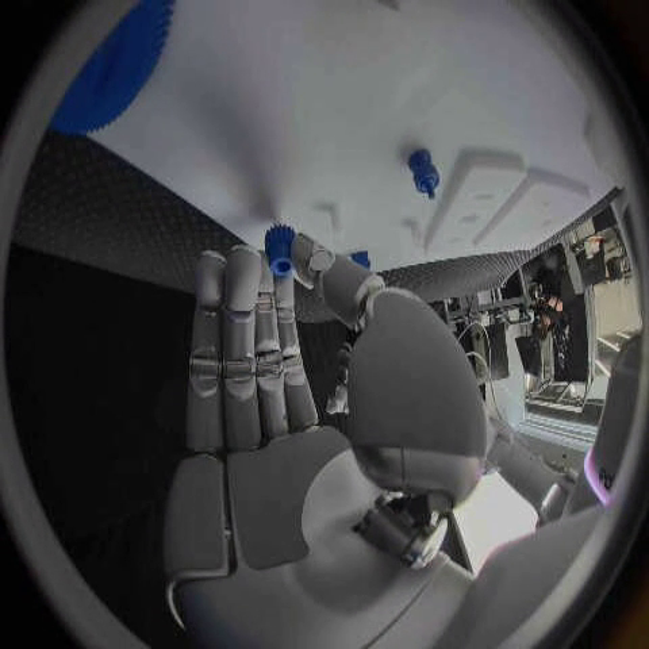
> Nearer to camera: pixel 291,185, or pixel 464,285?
pixel 291,185
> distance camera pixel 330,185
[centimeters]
9.8 cm
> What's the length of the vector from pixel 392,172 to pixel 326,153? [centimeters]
4.1 cm
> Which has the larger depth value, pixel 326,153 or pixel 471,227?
pixel 471,227
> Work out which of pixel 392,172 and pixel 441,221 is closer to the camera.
pixel 392,172
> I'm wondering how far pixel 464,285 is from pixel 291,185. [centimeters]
47.6 cm
